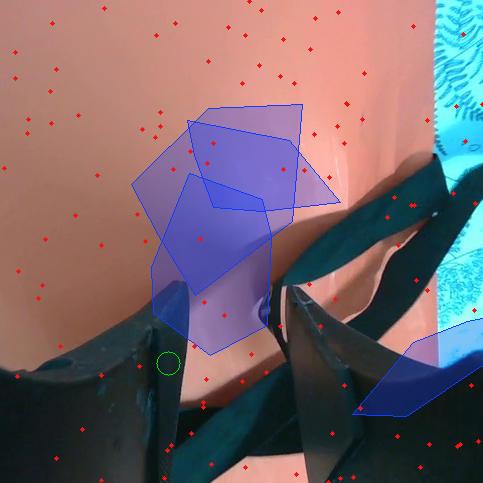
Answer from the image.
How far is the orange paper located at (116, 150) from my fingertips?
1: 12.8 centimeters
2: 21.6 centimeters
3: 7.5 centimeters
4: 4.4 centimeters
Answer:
3
